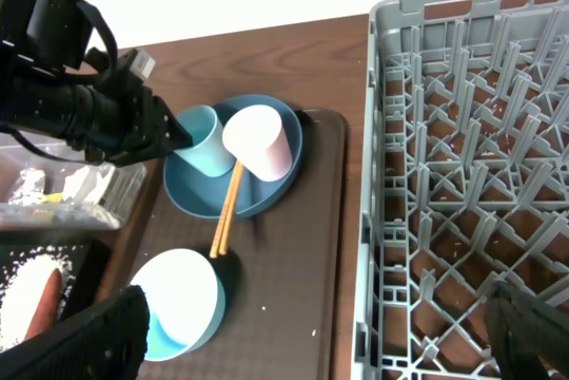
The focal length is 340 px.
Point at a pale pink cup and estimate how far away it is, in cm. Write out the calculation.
Location: (254, 135)
Endpoints: (235, 114), (290, 167)
Size in the image = √((290 − 235)² + (167 − 114)²) = 76 px
Real size ≈ 9.7 cm
Depth = focal length × real size ÷ size in the image = 340 × 9.7 ÷ 76 = 43.4 cm
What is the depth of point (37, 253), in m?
0.524
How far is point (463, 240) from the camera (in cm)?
36.6
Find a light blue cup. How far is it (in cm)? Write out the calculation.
Location: (208, 156)
Endpoints: (187, 110), (213, 177)
Size in the image = √((213 − 187)² + (177 − 110)²) = 72 px
Real size ≈ 9.8 cm
Depth = focal length × real size ÷ size in the image = 340 × 9.8 ÷ 72 = 46.3 cm
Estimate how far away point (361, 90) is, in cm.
52.8
